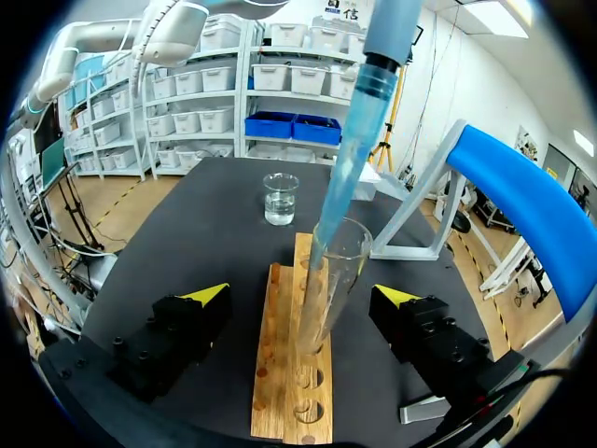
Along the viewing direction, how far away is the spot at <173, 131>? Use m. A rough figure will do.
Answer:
1.7 m
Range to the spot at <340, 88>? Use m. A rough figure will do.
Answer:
1.3 m
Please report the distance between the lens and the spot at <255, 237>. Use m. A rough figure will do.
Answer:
0.3 m
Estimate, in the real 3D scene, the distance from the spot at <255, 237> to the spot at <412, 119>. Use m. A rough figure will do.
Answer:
2.5 m
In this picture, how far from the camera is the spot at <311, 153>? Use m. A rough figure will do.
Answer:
2.0 m
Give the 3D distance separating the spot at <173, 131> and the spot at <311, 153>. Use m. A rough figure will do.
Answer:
1.6 m
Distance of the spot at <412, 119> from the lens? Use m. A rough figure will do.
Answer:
1.9 m
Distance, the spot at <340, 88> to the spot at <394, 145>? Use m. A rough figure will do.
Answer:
1.2 m
